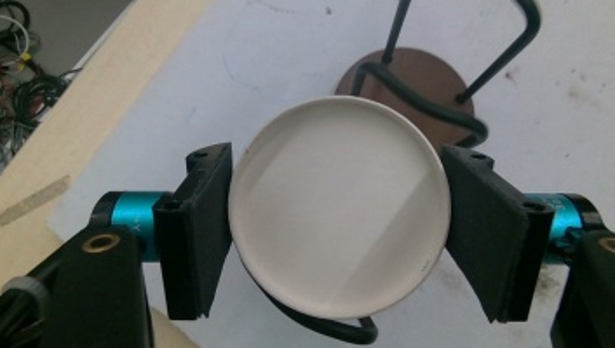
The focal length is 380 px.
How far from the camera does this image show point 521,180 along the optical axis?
11.31 inches

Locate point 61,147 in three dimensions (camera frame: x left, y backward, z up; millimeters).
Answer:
(215, -325, 24)

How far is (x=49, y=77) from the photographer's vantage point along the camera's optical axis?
991mm

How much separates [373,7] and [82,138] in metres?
0.28

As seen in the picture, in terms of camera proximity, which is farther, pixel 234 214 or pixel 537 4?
pixel 537 4

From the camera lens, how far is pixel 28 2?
1.04 m

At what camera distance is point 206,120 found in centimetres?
30.2

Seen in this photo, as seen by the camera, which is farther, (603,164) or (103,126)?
(103,126)

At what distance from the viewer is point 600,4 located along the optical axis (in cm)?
31.2

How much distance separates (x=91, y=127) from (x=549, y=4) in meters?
0.41

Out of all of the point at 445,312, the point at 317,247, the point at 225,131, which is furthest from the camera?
the point at 225,131

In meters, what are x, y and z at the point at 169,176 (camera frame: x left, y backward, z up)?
(0.108, -0.295, -0.002)

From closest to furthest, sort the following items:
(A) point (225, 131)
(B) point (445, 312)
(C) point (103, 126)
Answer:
(B) point (445, 312) < (A) point (225, 131) < (C) point (103, 126)

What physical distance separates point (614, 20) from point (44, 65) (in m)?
1.21

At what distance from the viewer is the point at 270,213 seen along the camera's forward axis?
0.09 m

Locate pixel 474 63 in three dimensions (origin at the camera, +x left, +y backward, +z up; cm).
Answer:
(-13.5, -30.5, 8.9)

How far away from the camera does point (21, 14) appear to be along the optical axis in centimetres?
103.0

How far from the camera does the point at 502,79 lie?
0.992 feet

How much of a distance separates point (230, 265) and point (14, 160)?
8.58 inches

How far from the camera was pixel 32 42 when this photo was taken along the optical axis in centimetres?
102.1

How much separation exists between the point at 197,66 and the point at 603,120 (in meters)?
0.33

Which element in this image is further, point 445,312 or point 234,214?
point 445,312
